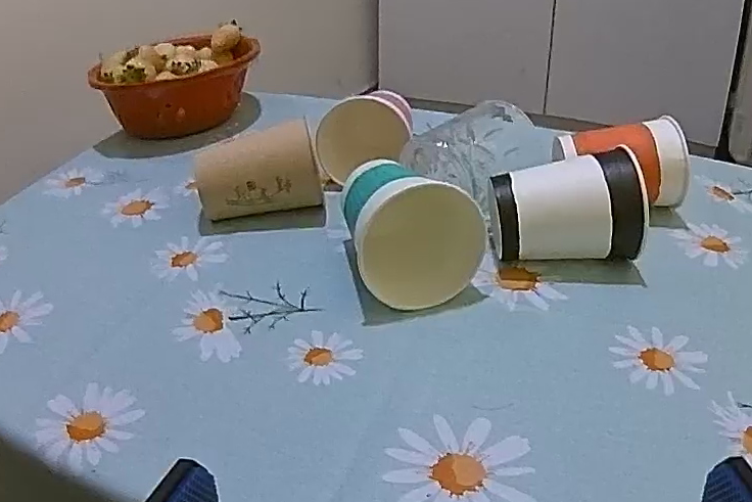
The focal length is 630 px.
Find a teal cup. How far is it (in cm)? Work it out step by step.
Position in the image: (413, 232)
Opposite edges: (379, 303), (431, 179)
Apparent size = sqrt((431 - 379)**2 + (303 - 179)**2) = 134 px
Actual size ~ 7.4 cm
Depth = focal length * actual size / apparent size = 630 * 7.4 / 134 = 34.8 cm
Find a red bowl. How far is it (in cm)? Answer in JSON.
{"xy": [173, 94], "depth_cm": 52.1}
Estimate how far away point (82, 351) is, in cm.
31.5
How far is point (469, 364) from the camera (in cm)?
32.5
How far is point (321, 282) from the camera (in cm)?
37.9
